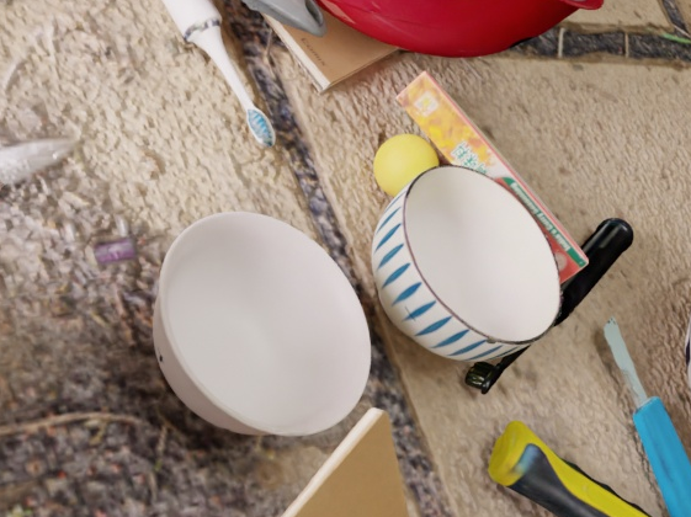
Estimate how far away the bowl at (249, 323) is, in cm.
56.4
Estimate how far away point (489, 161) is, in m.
0.713
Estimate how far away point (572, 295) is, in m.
0.725
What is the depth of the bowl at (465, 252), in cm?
66.4
